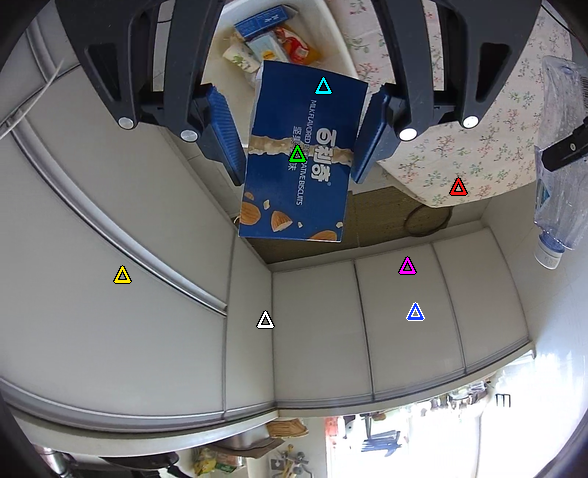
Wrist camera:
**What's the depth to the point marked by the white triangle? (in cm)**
90.8 centimeters

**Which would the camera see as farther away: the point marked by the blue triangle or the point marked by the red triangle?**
the point marked by the blue triangle

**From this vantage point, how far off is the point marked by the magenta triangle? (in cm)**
94.6 centimeters

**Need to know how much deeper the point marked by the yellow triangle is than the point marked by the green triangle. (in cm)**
20.4 centimeters

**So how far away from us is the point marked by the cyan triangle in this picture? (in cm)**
9.0 centimeters

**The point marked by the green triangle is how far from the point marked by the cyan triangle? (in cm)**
3.7 centimeters

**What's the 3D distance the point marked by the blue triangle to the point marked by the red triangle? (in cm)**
59.5 centimeters

